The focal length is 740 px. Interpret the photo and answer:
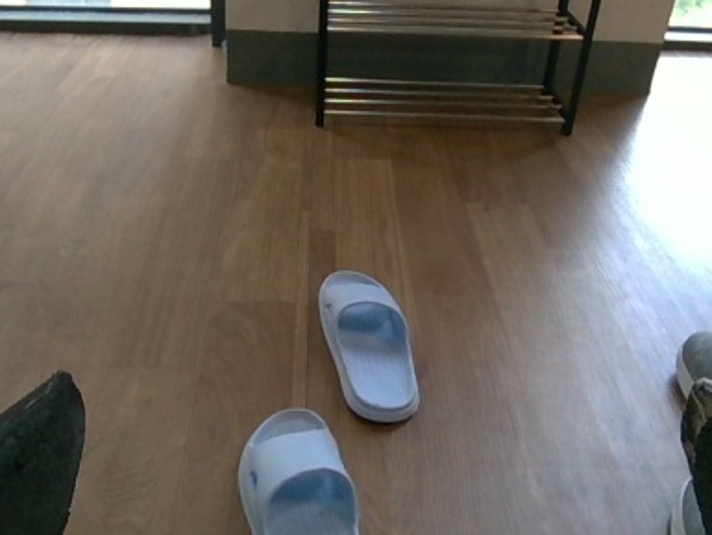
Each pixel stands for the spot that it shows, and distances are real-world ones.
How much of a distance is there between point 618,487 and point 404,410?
0.729 ft

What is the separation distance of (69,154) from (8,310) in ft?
1.539

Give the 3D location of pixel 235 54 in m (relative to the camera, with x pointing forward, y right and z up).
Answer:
(1.634, -0.271, 0.479)

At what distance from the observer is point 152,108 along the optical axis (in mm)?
1500

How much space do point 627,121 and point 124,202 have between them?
1.043 m

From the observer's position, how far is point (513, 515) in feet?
2.333

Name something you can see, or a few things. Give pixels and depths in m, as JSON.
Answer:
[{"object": "slides", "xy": [307, 526], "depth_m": 0.666}]

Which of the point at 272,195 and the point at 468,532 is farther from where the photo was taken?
the point at 272,195

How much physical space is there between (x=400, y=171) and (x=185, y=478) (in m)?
0.746

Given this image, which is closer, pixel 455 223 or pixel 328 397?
pixel 328 397

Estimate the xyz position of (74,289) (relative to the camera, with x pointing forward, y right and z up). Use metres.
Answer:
(0.954, -0.371, -0.029)

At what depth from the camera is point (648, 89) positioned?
1714 mm

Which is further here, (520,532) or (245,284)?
(245,284)

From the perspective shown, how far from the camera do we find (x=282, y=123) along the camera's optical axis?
1471mm

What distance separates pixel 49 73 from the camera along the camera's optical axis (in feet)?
5.391

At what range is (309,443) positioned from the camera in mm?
708

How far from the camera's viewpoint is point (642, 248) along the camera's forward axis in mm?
1124

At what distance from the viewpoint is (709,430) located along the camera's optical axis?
97 mm
